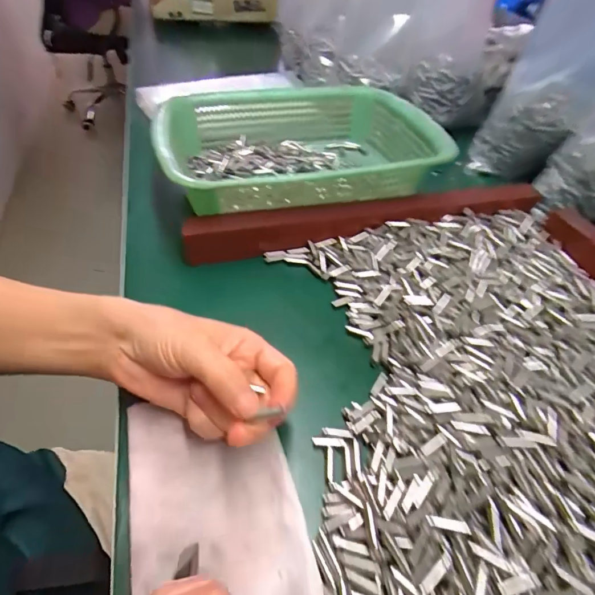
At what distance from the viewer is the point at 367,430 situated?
24.9cm

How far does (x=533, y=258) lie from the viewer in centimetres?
37.6

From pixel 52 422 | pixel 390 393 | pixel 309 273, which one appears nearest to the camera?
pixel 390 393

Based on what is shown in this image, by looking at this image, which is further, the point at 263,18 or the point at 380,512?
the point at 263,18

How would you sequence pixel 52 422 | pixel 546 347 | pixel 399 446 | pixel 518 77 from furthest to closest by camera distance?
pixel 518 77
pixel 52 422
pixel 546 347
pixel 399 446

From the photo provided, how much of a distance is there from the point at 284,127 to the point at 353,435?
0.423m

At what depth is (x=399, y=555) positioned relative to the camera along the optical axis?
19.8 centimetres

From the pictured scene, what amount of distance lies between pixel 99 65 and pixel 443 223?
2.421 m

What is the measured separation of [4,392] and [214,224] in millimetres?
291

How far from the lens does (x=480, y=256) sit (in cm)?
36.7

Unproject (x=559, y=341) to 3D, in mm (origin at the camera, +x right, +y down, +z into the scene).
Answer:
(208, 35, 297)

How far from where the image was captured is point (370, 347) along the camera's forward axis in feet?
0.997

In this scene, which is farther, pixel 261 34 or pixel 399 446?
pixel 261 34

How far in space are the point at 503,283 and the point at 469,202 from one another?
11.0 cm

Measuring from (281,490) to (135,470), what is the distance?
0.087 meters

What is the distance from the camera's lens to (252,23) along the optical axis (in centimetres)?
97.4

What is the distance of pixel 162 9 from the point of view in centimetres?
88.8

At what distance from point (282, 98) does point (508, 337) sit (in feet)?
1.286

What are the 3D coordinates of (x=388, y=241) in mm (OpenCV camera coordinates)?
(92, -56, 376)

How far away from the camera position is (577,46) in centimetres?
43.1

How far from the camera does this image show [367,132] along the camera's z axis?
53.5cm

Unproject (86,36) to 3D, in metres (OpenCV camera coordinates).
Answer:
(-1.126, -1.390, 1.994)

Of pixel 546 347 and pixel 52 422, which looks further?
pixel 52 422
